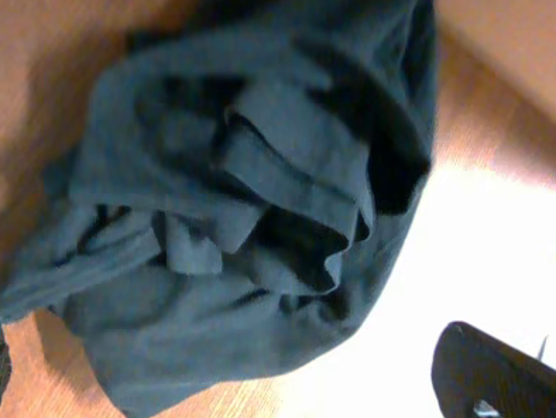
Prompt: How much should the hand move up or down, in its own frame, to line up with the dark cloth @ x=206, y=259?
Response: Down: 0.077 m

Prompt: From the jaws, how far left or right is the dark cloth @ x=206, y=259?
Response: Left: 0.008 m

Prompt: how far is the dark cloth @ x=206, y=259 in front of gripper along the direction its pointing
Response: 0.141 m

